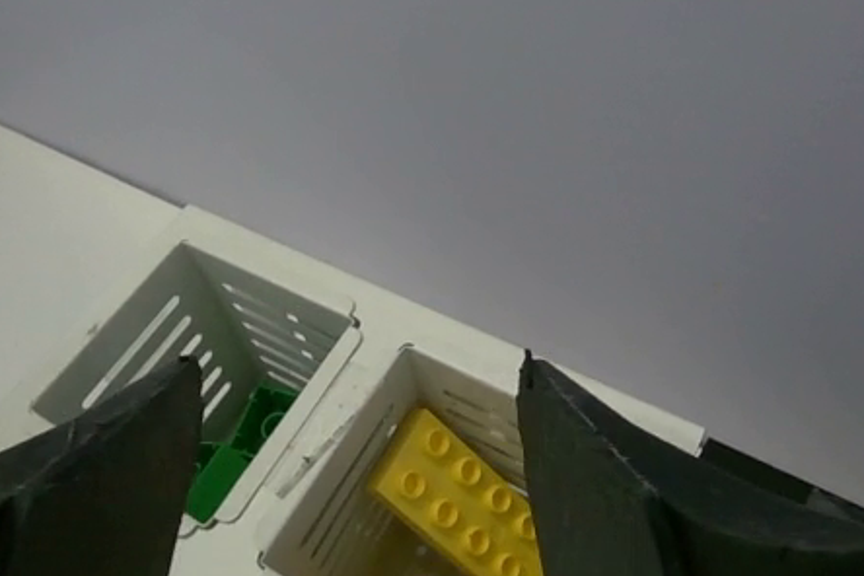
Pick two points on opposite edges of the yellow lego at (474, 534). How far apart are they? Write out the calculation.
Actual size ≈ 3.1 cm
Endpoints: (450, 560), (513, 493)
Size in pixels = √((513 − 450)² + (560 − 493)²) = 92 px
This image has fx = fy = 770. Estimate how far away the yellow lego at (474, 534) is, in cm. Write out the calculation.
Distance from the camera = focal length × actual size / size in pixels = 770 × 3.1 / 92 = 25.9 cm
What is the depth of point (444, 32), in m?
0.253
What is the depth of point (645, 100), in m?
0.229
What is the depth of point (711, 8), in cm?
19.7
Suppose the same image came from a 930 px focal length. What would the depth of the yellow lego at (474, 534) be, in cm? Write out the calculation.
Distance from the camera = focal length × actual size / size in pixels = 930 × 3.1 / 92 = 31.3 cm
